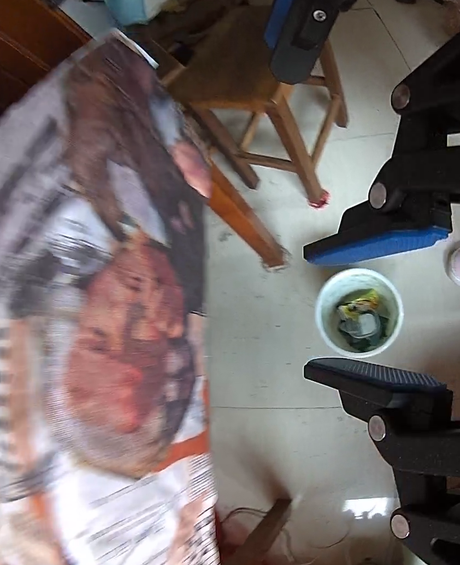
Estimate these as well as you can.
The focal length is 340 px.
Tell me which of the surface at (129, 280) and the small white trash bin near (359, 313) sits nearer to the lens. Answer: the surface at (129, 280)
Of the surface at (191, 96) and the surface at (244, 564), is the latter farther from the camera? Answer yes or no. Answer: no
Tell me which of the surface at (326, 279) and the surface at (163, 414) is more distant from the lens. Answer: the surface at (326, 279)
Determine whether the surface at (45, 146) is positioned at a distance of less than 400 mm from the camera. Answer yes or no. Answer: yes
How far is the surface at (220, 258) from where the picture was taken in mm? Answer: ~1004 mm
